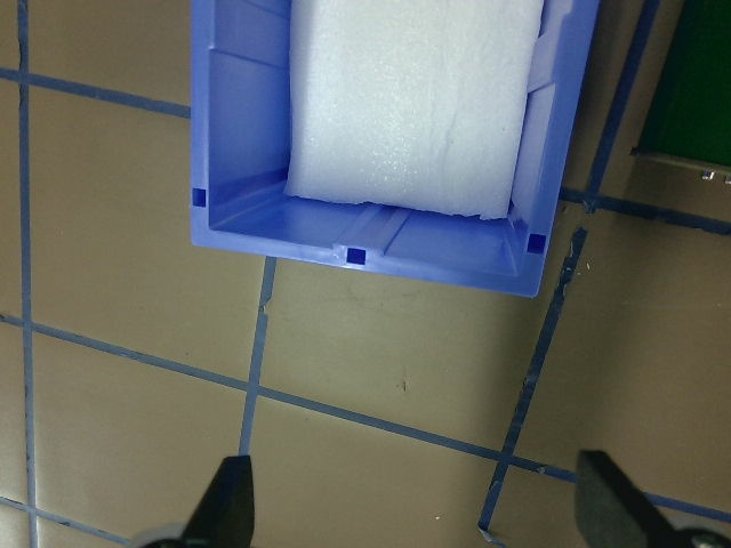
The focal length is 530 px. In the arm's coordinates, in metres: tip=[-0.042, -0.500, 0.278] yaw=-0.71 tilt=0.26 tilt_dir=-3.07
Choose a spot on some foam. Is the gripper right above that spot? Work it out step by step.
Foam: pixel (409, 94)
Spot straight below the gripper: (449, 248)
Gap right in the picture ≈ -0.031 m
Gap up in the picture ≈ 0.117 m
Picture right, in the arm's axes = (cos(yaw), sin(yaw)) = (cos(-0.71), sin(-0.71)) = (0.758, -0.652)
Picture up, in the arm's axes = (-sin(yaw), cos(yaw)) = (0.652, 0.758)
Move = gap right × picture right + gap up × picture up = -0.031 × (0.758, -0.652) + 0.117 × (0.652, 0.758) = (0.053, 0.109) m
Target = tip + move = (-0.042, -0.500) + (0.053, 0.109) = (0.011, -0.391) m
Distance to move = √(0.053² + 0.109²) = 0.121 m
Lined up (within 0.02 m)? 0.121 ≥ 0.02, so no
